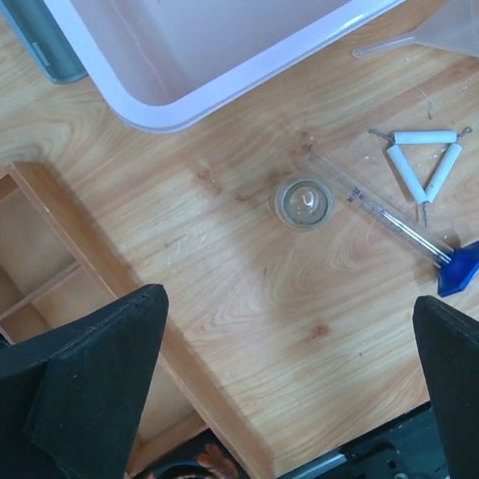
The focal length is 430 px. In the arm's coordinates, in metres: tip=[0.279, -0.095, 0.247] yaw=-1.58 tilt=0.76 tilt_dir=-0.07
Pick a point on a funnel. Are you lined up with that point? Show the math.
Funnel: pixel (454, 30)
Spot straight below the gripper: (277, 234)
Offset right in the picture ≈ 0.142 m
Offset up in the picture ≈ 0.172 m
Picture right, in the arm's axes = (cos(yaw), sin(yaw)) = (cos(-1.58), sin(-1.58)) = (-0.009, -1.000)
Picture up, in the arm's axes = (-sin(yaw), cos(yaw)) = (1.000, -0.009)
Move = offset right × picture right + offset up × picture up = 0.142 × (-0.009, -1.000) + 0.172 × (1.000, -0.009) = (0.171, -0.144) m
New position = tip + move = (0.279, -0.095) + (0.171, -0.144) = (0.450, -0.239) m
Length of the move = √(0.171² + (-0.144)²) = 0.224 m
Lined up (within 0.02 m)? 0.224 ≥ 0.02, so no
